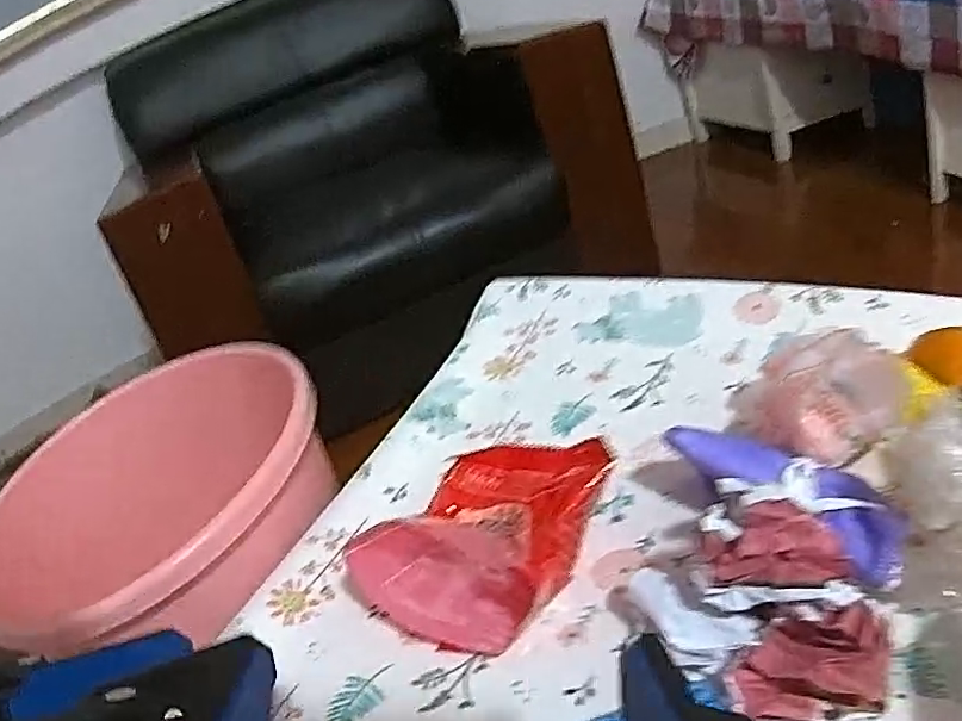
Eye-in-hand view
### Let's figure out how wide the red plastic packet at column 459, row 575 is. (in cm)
9.5

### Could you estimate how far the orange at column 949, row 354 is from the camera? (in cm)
24.9

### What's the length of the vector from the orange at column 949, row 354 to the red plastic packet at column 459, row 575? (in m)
0.221

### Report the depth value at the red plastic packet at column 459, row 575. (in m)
0.272

